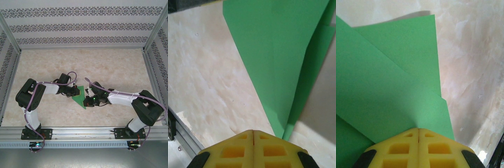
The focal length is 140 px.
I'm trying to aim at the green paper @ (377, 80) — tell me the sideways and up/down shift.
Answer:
The move is 0.7 inches left and 1.8 inches up.
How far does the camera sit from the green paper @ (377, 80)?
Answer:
Around 2.5 inches.
